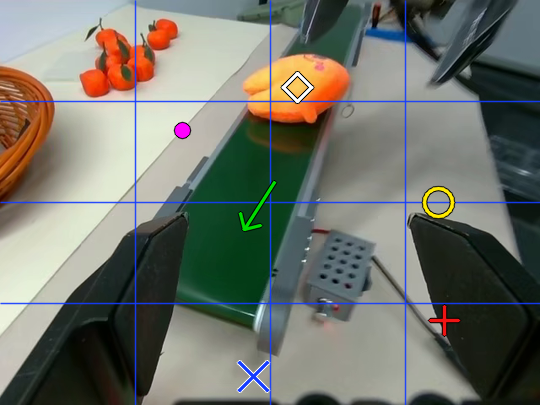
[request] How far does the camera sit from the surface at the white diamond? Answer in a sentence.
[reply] The depth of the surface at the white diamond is 29.0cm.
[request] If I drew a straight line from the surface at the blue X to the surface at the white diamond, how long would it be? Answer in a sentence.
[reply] The actual distance between the surface at the blue X and the surface at the white diamond is close to 23.0cm.
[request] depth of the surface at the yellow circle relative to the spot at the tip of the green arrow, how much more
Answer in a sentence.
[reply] With the spot at the tip of the green arrow set to zero depth, the surface at the yellow circle sits at 11.1cm.
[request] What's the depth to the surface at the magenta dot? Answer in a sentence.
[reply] The surface at the magenta dot has a depth from the camera of 41.0cm.
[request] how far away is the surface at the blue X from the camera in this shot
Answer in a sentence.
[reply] The range from the camera to the surface at the blue X is 21.7cm.
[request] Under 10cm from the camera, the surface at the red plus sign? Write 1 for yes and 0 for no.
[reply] 1
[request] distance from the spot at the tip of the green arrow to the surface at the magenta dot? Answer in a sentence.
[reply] Measured point to point, the spot at the tip of the green arrow and the surface at the magenta dot are 23.5cm apart.
